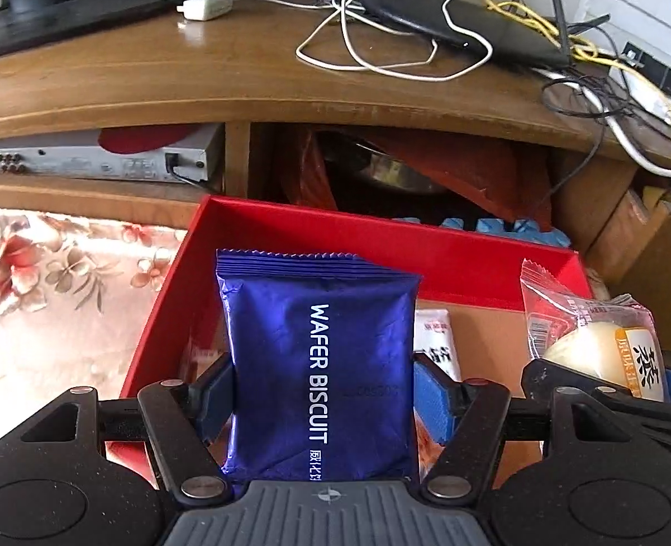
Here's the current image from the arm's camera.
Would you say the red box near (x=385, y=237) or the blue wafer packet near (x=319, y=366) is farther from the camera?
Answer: The red box.
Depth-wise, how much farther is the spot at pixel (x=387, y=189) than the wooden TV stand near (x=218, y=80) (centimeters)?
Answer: 17.5 cm.
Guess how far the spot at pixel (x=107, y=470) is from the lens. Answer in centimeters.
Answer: 5.9 cm.
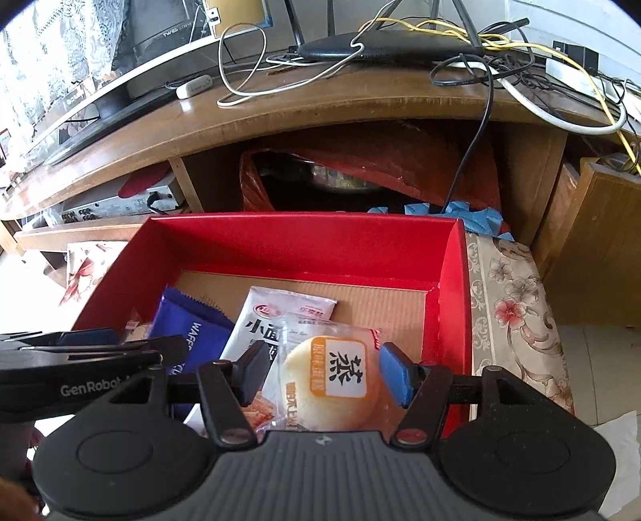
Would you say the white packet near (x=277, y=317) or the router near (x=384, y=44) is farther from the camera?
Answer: The router.
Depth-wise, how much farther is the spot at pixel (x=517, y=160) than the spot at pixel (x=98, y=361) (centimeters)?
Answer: 23.2 cm.
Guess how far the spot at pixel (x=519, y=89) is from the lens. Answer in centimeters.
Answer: 17.7 cm.
